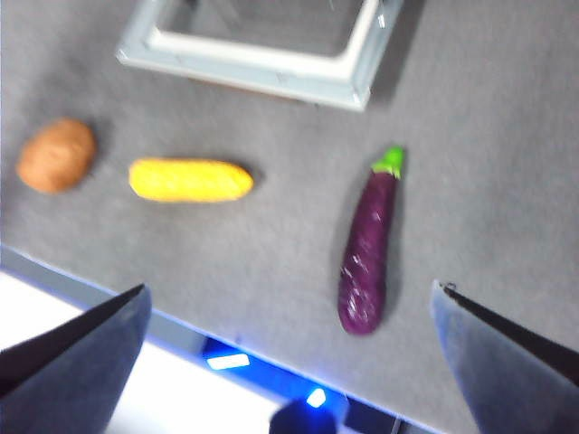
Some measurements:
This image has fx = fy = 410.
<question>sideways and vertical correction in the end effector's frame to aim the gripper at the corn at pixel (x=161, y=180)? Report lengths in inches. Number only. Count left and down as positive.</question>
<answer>5.3, 1.7</answer>
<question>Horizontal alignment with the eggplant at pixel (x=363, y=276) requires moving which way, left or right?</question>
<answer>right</answer>
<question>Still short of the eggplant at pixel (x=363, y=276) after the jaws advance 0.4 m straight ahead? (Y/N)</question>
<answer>N</answer>
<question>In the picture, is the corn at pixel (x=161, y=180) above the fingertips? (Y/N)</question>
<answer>Y</answer>
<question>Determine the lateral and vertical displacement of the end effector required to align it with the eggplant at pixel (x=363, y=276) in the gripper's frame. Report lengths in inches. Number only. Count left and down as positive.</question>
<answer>-2.1, 3.7</answer>
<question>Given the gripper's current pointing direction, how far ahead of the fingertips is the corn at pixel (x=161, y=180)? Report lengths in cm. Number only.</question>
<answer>28.8</answer>
